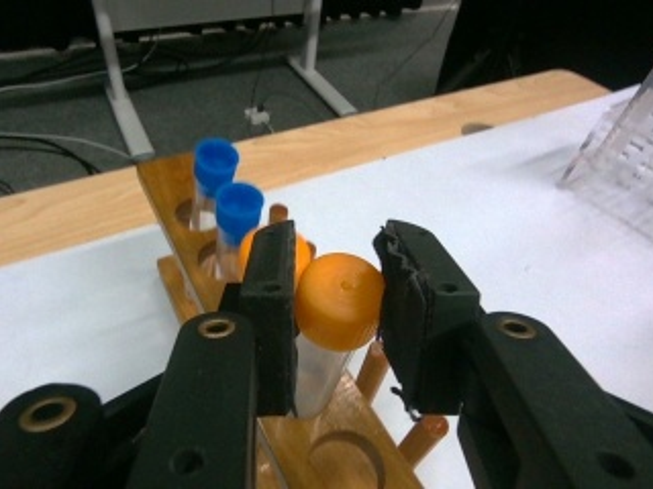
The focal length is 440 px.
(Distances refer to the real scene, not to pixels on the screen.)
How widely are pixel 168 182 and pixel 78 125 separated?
146.6 centimetres

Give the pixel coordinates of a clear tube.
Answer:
(335, 306)

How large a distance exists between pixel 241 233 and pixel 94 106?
1.63 m

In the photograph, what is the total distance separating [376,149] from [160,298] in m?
0.26

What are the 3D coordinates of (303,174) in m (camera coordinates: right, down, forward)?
(-0.022, -0.063, 0.395)

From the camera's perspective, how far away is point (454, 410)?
81mm

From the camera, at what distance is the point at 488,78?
1.51 metres

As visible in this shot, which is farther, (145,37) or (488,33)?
(145,37)

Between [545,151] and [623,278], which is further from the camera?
[545,151]

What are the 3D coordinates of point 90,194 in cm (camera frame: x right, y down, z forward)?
(-18.9, -4.0, 34.3)

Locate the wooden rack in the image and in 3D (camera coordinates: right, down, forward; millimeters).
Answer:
[172, 188], at (-72, -26, 202)

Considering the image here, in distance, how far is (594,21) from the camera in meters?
1.21

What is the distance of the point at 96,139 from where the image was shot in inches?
53.98

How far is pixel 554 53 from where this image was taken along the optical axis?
1353 mm

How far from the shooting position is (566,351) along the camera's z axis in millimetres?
67

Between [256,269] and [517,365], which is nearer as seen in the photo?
[517,365]

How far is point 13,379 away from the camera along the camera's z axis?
21.5 cm

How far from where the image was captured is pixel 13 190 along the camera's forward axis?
1.17 meters

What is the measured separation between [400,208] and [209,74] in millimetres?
1644
